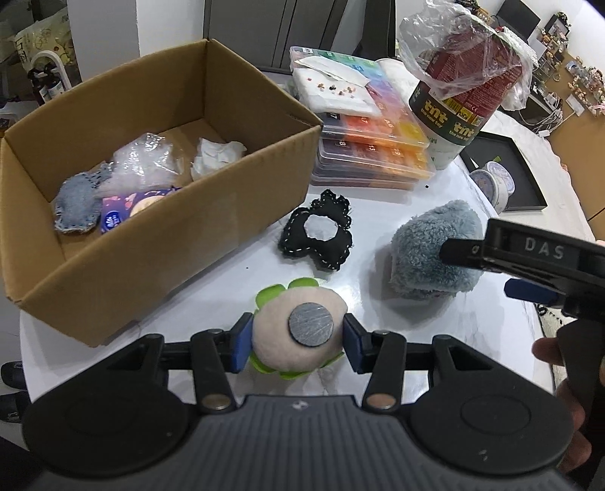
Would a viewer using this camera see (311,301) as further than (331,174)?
No

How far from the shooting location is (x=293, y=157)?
16.0 centimetres

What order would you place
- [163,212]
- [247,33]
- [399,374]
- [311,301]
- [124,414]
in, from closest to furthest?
[124,414] → [399,374] → [163,212] → [311,301] → [247,33]

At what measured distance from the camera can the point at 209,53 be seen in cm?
19.6

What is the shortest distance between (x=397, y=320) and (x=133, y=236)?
205mm

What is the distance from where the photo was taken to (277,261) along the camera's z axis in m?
0.22

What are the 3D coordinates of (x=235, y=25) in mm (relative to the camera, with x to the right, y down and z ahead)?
(-378, -1350, 1232)

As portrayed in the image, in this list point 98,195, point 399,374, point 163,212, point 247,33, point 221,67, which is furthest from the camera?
point 247,33

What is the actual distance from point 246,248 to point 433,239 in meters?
0.14

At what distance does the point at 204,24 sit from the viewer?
1184mm

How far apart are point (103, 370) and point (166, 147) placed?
0.20 meters

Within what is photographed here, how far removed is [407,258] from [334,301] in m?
0.08

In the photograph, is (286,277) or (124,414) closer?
(124,414)

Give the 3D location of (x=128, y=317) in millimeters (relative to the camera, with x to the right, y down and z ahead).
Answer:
(-109, 42, 154)

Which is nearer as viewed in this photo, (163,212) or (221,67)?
(163,212)

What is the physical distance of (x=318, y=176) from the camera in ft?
0.84

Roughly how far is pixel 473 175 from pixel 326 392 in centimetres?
76.7

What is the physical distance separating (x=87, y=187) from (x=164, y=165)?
0.241 ft

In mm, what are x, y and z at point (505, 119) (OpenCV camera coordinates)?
(1172, -755, 1135)

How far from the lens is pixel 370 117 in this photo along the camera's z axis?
0.791ft

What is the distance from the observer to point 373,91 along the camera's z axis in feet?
0.90

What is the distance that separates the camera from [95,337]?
13.8 centimetres

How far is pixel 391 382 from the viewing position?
0.07 meters
